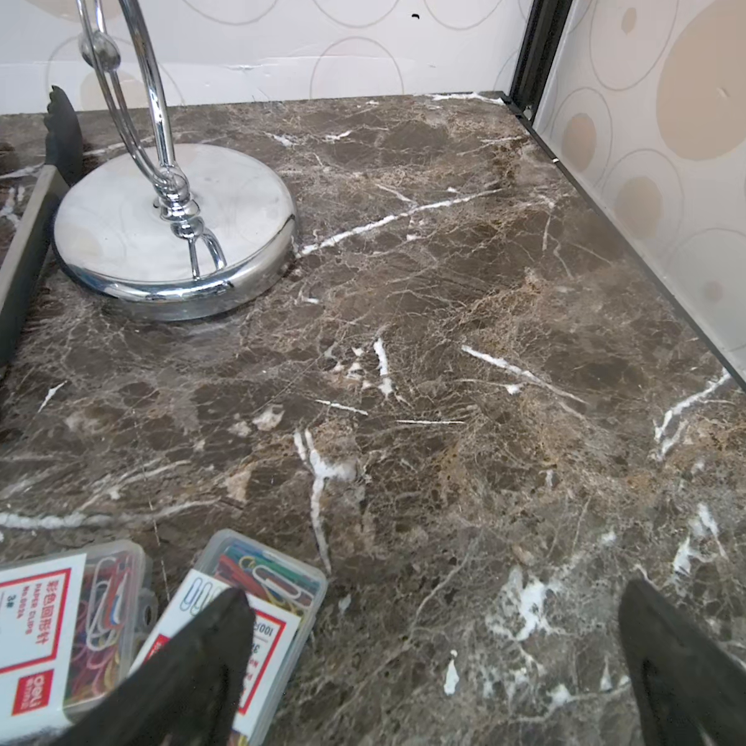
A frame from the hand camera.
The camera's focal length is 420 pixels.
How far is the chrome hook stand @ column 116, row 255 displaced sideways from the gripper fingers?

190mm left

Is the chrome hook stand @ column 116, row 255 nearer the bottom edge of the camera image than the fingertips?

no

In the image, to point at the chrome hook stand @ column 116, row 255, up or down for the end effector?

up

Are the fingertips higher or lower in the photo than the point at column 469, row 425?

lower

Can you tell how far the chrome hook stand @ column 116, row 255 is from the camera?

245mm

